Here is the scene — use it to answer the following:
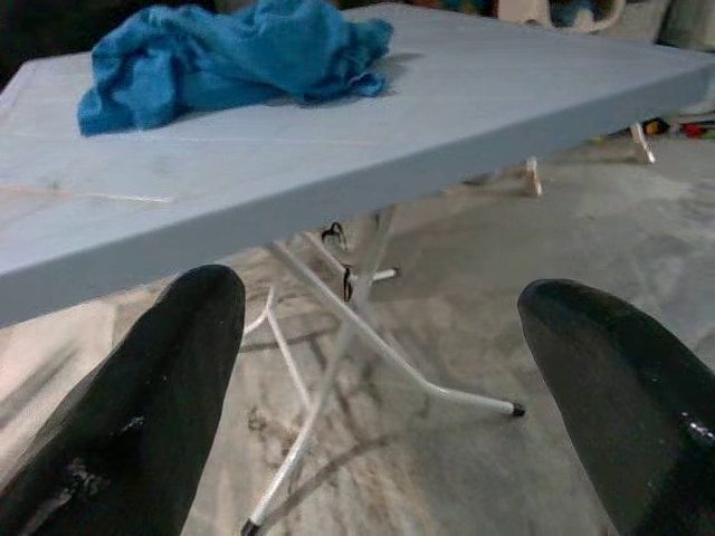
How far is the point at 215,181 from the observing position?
32.9 centimetres

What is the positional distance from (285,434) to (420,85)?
0.797 meters

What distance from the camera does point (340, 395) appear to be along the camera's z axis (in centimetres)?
105.1

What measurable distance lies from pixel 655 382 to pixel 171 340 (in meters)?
0.070

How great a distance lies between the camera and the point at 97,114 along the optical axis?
43.0cm

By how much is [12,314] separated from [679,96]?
580 millimetres

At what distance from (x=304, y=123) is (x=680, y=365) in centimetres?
38.1

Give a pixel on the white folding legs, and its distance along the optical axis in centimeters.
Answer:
(327, 382), 80.3 centimeters

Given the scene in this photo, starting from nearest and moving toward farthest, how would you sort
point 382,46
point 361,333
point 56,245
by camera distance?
point 56,245 < point 382,46 < point 361,333

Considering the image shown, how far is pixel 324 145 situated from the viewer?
1.180ft

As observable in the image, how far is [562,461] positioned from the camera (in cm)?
87.9

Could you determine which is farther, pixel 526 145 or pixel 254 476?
pixel 254 476

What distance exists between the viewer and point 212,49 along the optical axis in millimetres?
434

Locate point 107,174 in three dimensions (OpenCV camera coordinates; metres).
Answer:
(-0.206, -0.076, 0.358)

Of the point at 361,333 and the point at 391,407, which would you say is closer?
the point at 361,333

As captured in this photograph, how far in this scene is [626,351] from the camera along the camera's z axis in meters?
0.069

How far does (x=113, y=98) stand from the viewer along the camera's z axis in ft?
1.435

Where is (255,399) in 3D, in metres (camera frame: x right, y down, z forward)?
(-0.263, 0.306, 1.070)
